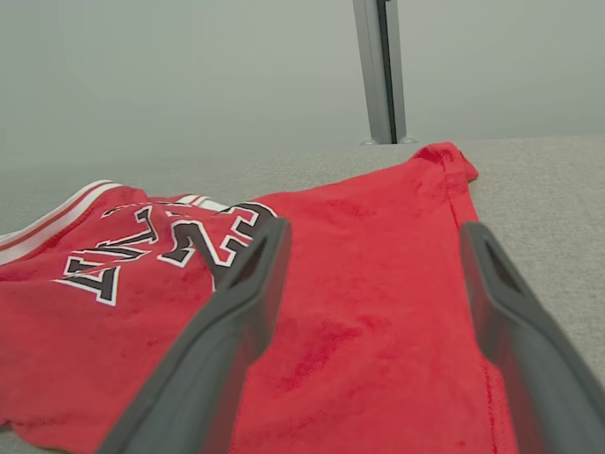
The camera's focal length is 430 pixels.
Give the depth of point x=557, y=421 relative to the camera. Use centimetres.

Approximately 5.9 cm

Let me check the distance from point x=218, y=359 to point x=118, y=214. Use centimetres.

Approximately 28.9 cm

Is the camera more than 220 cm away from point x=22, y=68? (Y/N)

N

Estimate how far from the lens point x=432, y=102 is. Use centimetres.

Approximately 68.4 cm

